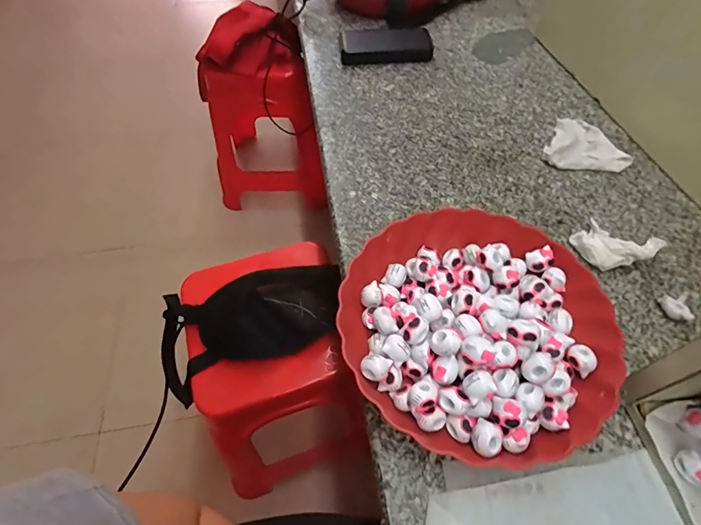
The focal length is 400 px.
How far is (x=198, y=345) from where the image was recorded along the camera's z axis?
0.668 meters

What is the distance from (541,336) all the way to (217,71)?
1196mm

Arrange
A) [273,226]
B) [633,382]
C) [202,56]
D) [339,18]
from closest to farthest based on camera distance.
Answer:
[633,382]
[339,18]
[202,56]
[273,226]

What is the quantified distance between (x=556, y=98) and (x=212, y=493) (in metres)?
1.117

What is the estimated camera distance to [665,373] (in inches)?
12.11

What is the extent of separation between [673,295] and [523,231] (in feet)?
0.575

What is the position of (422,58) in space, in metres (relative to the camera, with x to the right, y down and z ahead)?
(0.125, -0.357, 0.696)

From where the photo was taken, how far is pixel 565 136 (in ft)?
1.821

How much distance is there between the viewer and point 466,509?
31.1cm

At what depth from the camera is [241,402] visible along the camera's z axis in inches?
25.39

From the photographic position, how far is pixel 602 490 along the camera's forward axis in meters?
0.317

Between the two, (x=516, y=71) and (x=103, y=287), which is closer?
(x=516, y=71)

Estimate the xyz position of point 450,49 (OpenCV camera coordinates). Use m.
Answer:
(0.182, -0.389, 0.726)

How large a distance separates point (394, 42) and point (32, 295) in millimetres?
1846

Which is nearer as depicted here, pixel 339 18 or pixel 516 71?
pixel 516 71

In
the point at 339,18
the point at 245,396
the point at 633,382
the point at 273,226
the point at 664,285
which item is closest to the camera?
the point at 633,382

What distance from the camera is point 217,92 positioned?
125.7 cm

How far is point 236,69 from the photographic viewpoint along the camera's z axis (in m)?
1.174

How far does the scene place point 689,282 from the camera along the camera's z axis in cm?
43.5

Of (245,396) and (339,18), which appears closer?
(245,396)

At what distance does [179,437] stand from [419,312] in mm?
912

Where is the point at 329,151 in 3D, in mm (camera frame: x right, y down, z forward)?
(-29, -156, 560)

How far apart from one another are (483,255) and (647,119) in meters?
0.377
